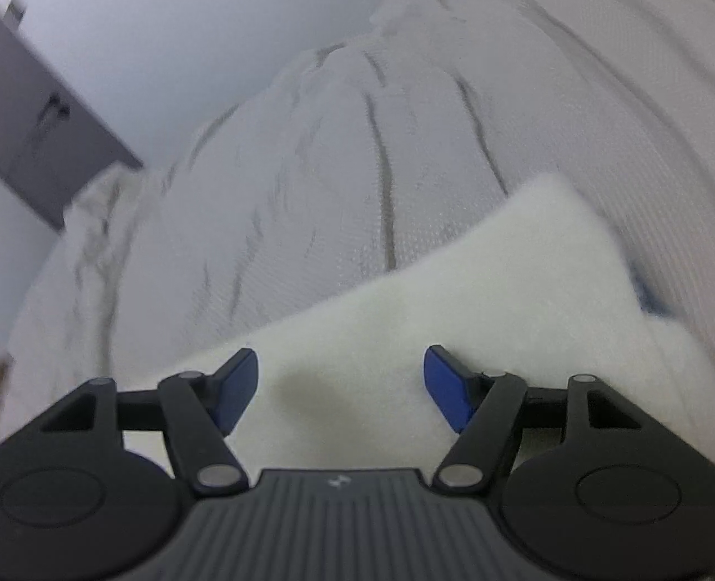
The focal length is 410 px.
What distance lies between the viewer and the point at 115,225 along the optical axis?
0.69 metres

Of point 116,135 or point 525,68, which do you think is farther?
point 116,135

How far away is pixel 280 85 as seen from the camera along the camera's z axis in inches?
23.70

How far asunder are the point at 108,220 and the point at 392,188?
2.184ft

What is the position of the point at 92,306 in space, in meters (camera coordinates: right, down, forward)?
(-0.410, 0.031, 0.548)

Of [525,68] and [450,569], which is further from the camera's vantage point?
[525,68]

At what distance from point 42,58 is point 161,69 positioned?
0.56m

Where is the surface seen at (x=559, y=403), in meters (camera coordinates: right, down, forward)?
(0.047, 0.027, 0.085)

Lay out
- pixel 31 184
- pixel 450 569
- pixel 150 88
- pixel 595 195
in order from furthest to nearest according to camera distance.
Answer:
pixel 31 184
pixel 150 88
pixel 595 195
pixel 450 569

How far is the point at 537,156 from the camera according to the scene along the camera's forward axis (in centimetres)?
26.4

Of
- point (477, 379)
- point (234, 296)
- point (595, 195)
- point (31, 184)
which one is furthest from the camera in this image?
point (31, 184)

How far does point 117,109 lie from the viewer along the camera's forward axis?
120.4cm

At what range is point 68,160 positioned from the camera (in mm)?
1412

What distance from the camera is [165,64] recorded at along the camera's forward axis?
1.06 m

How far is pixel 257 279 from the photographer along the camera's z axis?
37.4cm

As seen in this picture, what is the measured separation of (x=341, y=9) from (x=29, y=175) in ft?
5.53

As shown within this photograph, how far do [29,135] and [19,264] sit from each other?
691mm

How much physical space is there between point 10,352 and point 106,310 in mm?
501

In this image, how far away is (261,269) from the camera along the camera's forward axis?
379 millimetres

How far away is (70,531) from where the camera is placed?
3.9cm

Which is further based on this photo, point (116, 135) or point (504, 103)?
point (116, 135)

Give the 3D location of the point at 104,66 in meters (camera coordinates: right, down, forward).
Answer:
(-0.856, -0.747, 1.056)

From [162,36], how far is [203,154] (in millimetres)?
697
